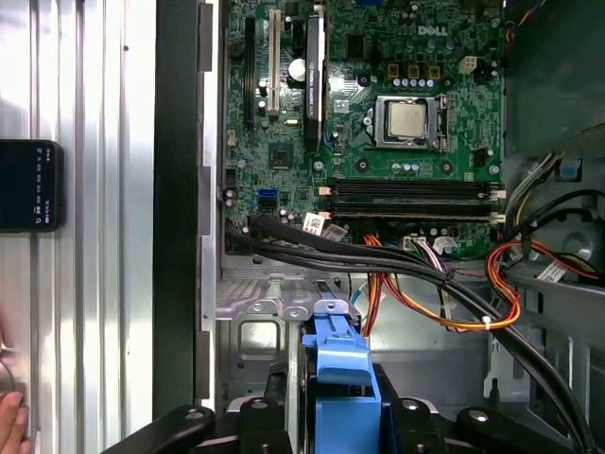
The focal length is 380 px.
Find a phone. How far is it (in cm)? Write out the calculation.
Location: (30, 163)
Opposite edges: (32, 140), (32, 231)
Size in pixels = 231 - 140 = 91 px
True size ≈ 7.8 cm
Distance from the camera = focal length × true size / size in pixels = 380 × 7.8 / 91 = 32.6 cm
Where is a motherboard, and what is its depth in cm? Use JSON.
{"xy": [364, 109], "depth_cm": 32.5}
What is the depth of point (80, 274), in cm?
33.5
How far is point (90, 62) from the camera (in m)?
0.334
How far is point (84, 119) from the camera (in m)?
0.334
